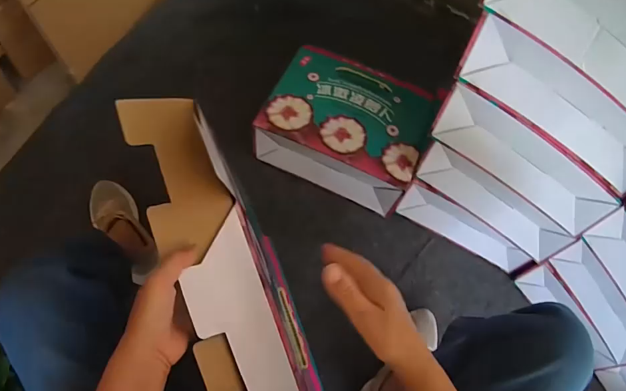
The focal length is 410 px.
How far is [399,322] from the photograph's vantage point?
1.110 ft

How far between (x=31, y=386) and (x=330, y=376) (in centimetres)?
53.8

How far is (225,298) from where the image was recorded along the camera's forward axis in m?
0.370

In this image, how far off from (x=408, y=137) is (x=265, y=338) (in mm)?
586

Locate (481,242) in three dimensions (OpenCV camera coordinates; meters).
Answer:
(0.376, 0.088, 0.850)

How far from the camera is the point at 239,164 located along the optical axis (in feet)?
3.543

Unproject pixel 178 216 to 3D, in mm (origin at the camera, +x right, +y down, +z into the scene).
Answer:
(-129, 18, 380)

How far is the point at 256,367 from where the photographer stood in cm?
35.8

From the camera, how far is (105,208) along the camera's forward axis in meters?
0.732

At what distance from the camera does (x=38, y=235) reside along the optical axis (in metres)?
0.734

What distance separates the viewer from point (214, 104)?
1.076 m

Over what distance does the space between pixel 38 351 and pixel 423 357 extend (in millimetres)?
356

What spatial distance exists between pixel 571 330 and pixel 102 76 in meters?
1.122

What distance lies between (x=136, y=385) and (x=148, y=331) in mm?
49

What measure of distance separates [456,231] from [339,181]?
0.280 metres

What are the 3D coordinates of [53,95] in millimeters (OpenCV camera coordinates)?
(-664, -297, 910)

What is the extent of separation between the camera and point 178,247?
35.6cm

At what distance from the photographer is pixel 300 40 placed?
1.124 meters
